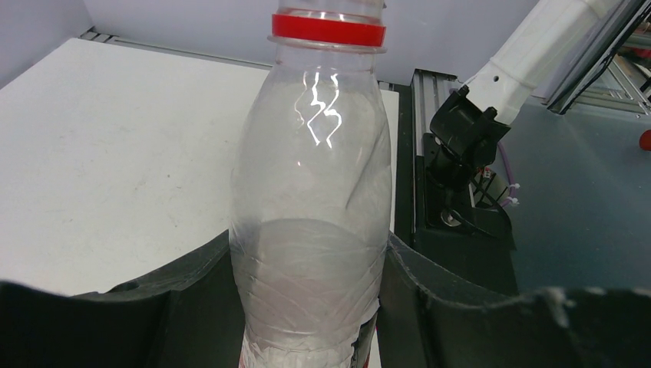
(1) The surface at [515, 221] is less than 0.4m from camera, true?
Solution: no
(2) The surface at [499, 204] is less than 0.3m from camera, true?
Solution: no
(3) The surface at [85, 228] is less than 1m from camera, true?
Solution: yes
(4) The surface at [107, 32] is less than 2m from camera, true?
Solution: yes
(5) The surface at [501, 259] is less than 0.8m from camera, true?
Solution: yes
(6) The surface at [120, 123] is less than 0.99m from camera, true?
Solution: yes
